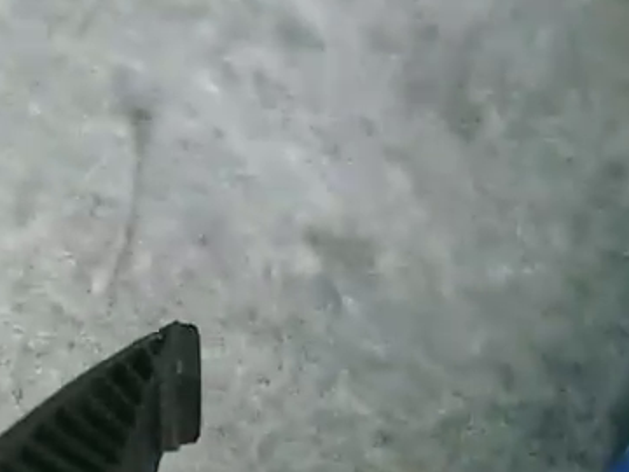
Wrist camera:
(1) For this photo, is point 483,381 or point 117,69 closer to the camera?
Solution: Point 117,69.
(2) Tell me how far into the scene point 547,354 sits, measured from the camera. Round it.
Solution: 9 in.
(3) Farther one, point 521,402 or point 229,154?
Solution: Point 521,402.
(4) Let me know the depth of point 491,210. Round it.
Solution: 8 in.
